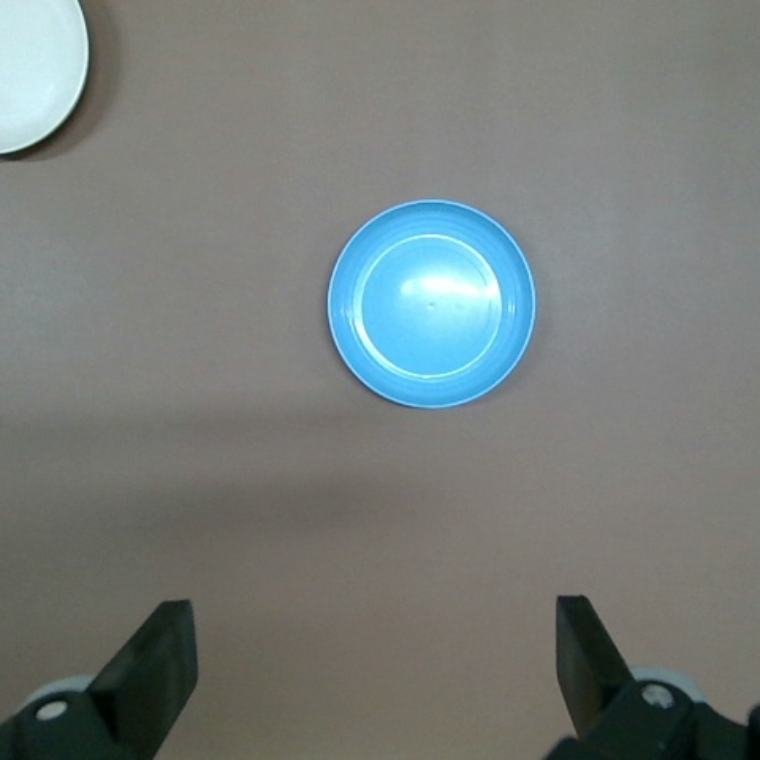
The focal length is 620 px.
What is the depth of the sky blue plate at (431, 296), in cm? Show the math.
Actual span ~ 19.7 cm
Edge pixels: (431, 200), (431, 407)
Span in the image = 407 - 200 = 207 px
Distance from the camera = focal length * actual span / span in the image = 620 * 19.7 / 207 = 59.0 cm
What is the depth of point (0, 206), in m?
0.594
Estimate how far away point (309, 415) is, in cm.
61.4
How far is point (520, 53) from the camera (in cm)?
58.9
